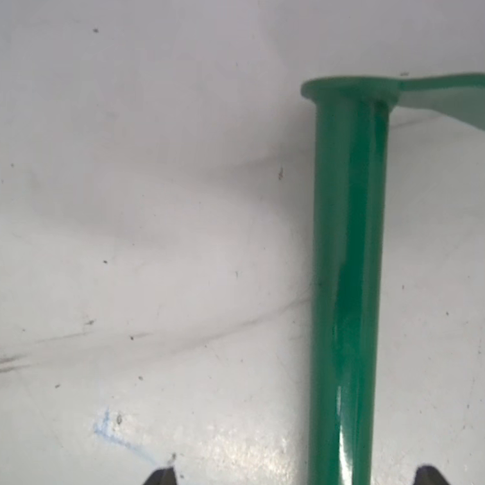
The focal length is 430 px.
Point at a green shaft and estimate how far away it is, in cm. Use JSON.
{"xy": [354, 120], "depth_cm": 13.0}
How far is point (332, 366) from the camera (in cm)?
14.8
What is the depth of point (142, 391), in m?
0.151
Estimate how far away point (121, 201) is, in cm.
14.0
